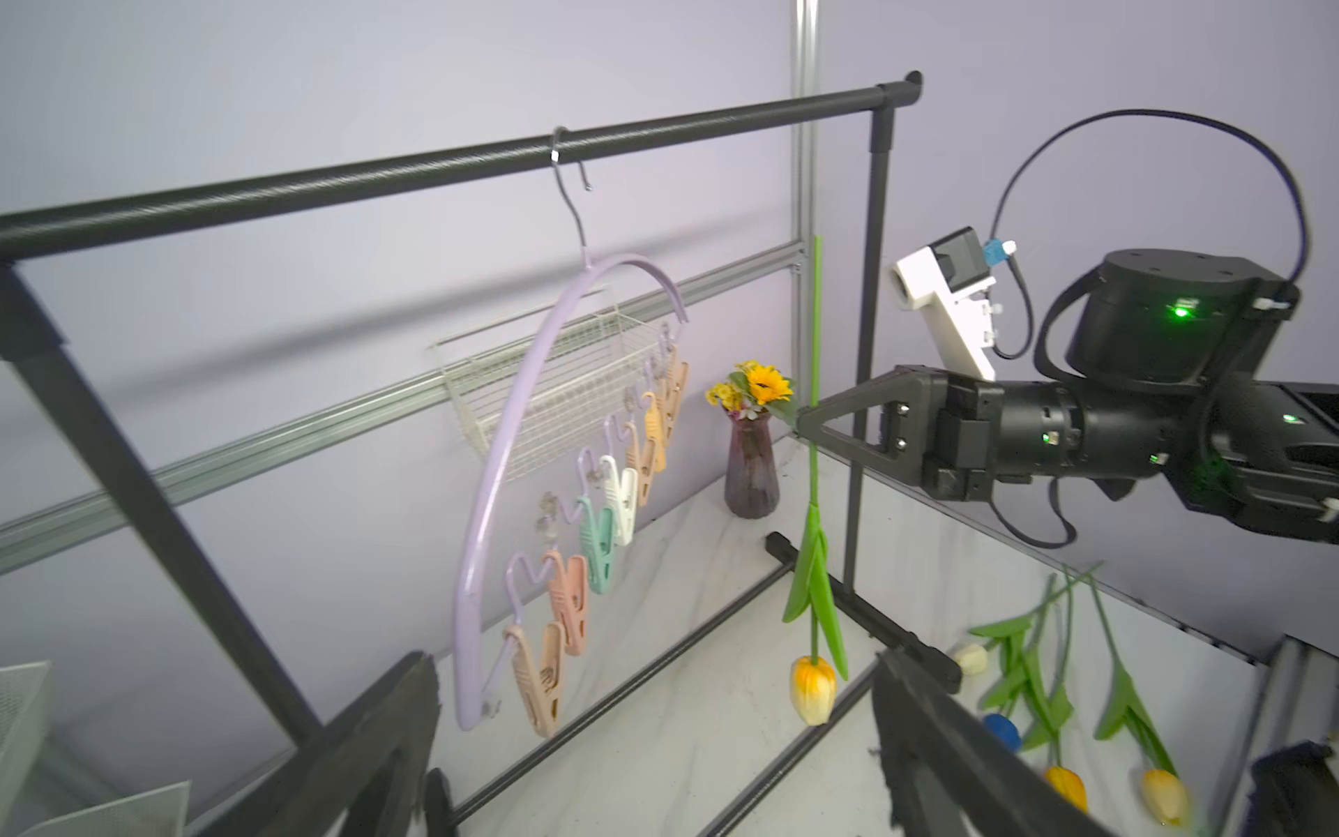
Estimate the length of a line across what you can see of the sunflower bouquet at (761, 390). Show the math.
True size ≈ 12.3 cm
Endpoints: (713, 386), (792, 394)
Size in pixels = sqrt((792 - 713)^2 + (394 - 386)^2) = 79 px
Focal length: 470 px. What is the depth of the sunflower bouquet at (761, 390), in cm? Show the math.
Distance from the camera = focal length * true size / size in pixels = 470 * 12.3 / 79 = 73.2 cm
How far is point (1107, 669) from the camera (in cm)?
57.5
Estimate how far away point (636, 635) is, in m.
0.70
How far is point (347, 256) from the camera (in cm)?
51.4
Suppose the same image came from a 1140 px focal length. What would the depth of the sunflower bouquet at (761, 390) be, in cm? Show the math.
Distance from the camera = focal length * true size / size in pixels = 1140 * 12.3 / 79 = 177.5 cm
